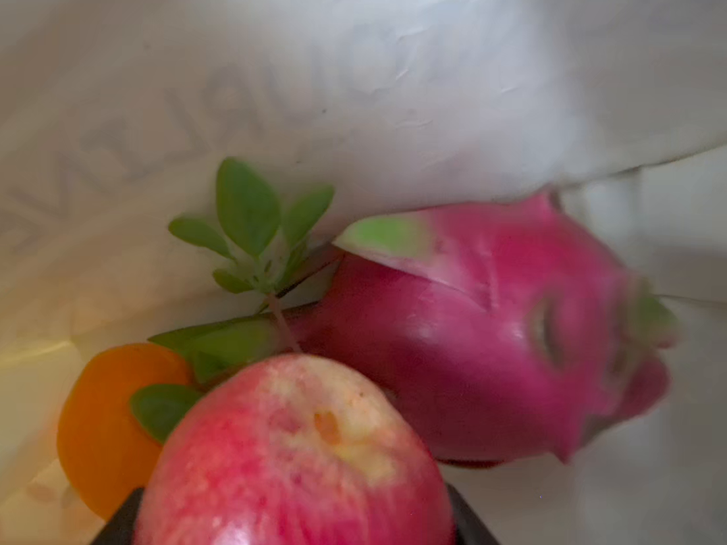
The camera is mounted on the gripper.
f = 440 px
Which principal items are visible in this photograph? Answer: An apple, a dragon fruit, an orange fruit, a leafy sprig and a white bag
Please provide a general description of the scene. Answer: The view shows several pieces of produce against pale, creased material that appears to be the inside of a bag, with faint reversed lettering showing through. A red apple is in the foreground, with dark gripper parts at its sides, and a pink dragon fruit lies behind it to the right. A round orange fruit is on the left, and a sprig of green leaves rises behind the apple.
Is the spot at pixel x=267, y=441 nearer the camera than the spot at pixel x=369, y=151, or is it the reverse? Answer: spot at pixel x=267, y=441
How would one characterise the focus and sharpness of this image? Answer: Somewhat soft, with blurring in places
